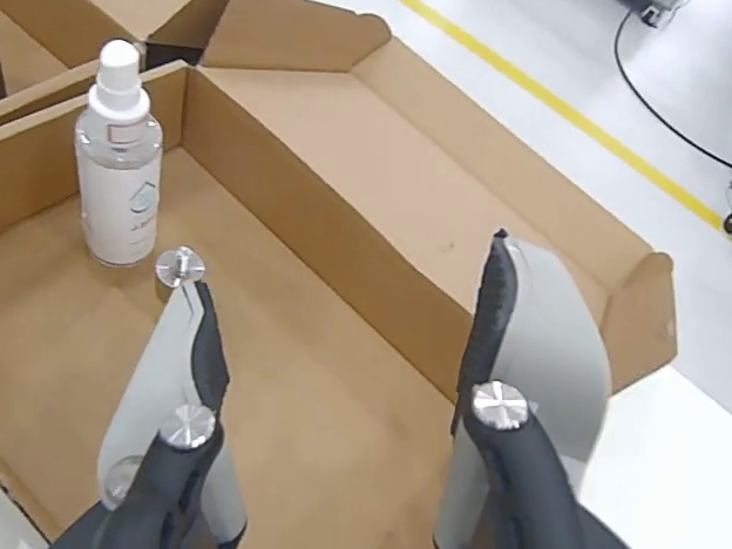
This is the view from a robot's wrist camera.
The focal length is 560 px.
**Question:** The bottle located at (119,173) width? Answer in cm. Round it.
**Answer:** 4 cm

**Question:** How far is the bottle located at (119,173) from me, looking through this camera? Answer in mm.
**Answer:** 280 mm

